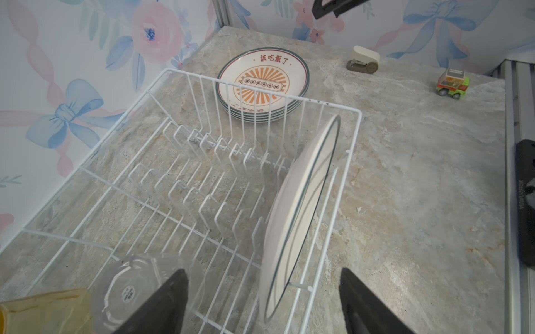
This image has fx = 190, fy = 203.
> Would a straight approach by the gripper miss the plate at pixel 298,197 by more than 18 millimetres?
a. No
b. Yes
b.
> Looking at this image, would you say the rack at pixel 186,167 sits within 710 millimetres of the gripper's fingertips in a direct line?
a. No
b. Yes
b.
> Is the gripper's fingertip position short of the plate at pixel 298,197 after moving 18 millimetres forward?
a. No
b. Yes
b.
